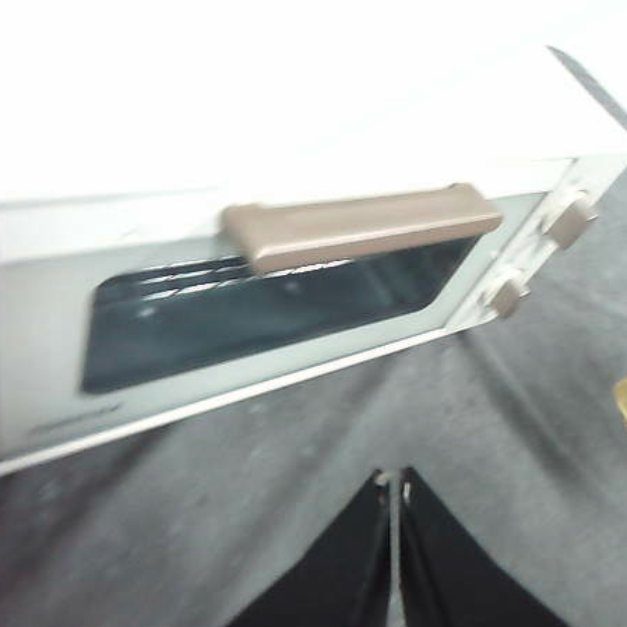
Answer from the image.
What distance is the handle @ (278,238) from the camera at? 0.231m
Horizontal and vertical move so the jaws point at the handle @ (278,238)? 0.043m to the left; 0.024m up
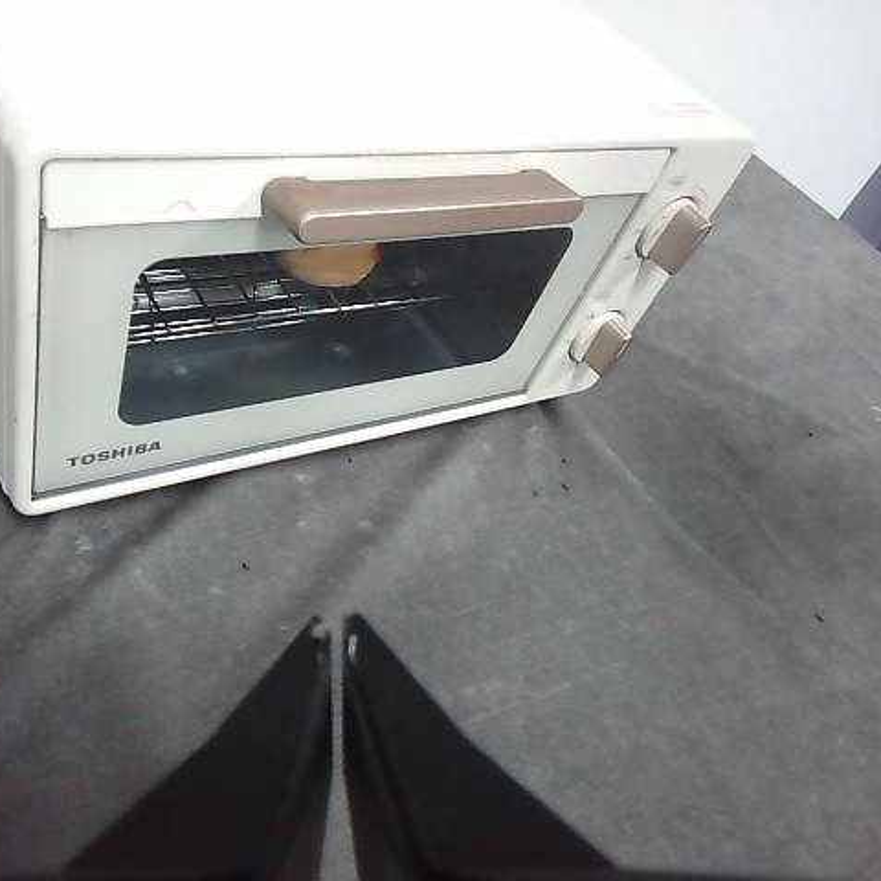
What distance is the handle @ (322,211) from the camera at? 0.275m
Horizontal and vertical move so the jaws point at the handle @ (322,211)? 0.005m to the left; 0.046m up
